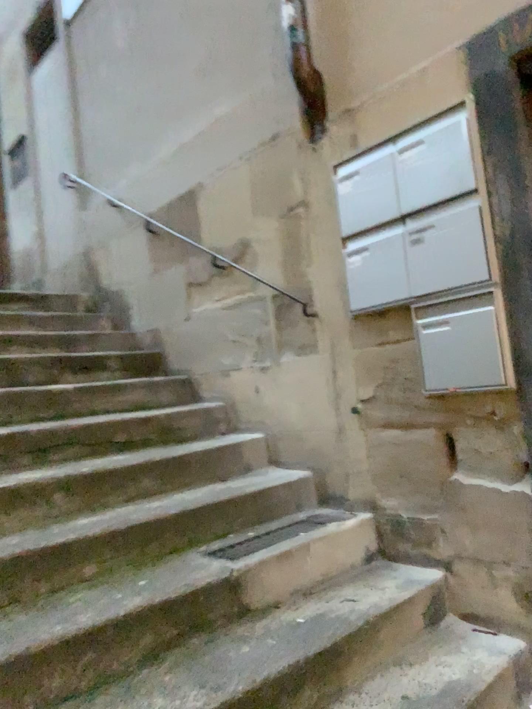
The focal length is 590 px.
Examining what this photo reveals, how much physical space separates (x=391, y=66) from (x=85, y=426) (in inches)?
75.9

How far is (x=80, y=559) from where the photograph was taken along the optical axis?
1.86 metres

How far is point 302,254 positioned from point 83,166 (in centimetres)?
250

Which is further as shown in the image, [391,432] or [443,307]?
[391,432]

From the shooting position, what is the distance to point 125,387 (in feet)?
10.00

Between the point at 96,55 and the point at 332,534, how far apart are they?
3.74 m

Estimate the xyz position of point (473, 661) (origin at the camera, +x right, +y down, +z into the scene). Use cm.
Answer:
(62, 93, 175)

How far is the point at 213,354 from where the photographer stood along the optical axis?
3.22 m

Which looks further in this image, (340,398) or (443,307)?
(340,398)

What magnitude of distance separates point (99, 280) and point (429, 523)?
2860 mm

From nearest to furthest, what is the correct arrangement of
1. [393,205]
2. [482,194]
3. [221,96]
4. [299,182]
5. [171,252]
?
1. [482,194]
2. [393,205]
3. [299,182]
4. [221,96]
5. [171,252]

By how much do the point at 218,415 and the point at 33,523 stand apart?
1.18 meters

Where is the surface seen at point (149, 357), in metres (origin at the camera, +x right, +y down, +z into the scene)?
(-0.68, 0.06, 3.47)

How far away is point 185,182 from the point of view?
3443 millimetres

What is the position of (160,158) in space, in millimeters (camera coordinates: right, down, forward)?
(-642, -1165, 3654)

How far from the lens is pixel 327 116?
2.52 metres

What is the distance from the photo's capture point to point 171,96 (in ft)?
11.8

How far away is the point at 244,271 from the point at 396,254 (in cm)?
98

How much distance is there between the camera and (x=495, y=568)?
6.41ft

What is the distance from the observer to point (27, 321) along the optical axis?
361cm

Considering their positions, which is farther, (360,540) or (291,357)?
(291,357)

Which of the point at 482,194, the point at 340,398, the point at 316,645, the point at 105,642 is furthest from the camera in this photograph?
the point at 340,398

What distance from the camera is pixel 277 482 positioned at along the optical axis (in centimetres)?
242
